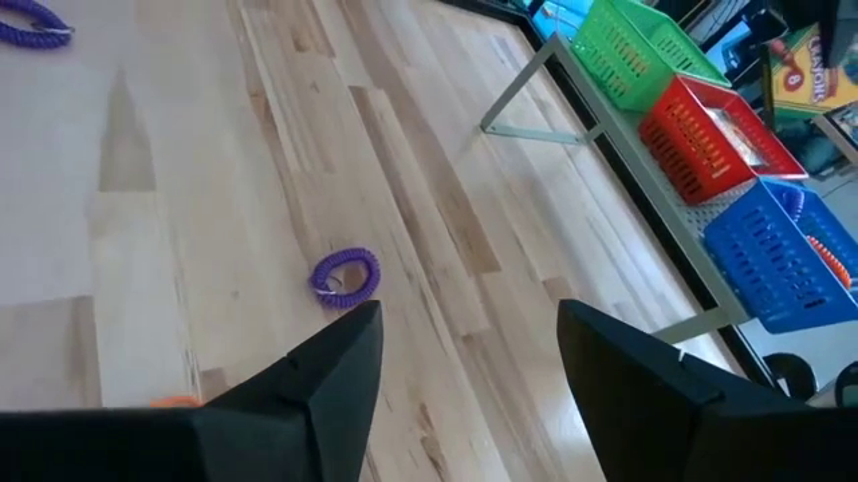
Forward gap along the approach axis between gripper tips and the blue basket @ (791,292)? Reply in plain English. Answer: About 16.6cm along the axis.
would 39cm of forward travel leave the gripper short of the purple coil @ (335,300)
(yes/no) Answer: No
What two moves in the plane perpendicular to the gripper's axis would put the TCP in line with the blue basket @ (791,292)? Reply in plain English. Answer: The gripper should go 23.1cm to the right and 8.1cm down.
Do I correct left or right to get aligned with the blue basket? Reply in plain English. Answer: Right!
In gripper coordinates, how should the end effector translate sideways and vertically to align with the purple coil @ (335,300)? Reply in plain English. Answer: In the gripper frame, pointing the fingers straight at the purple coil @ (335,300) calls for a shift of 8.3cm to the left and 9.0cm down.
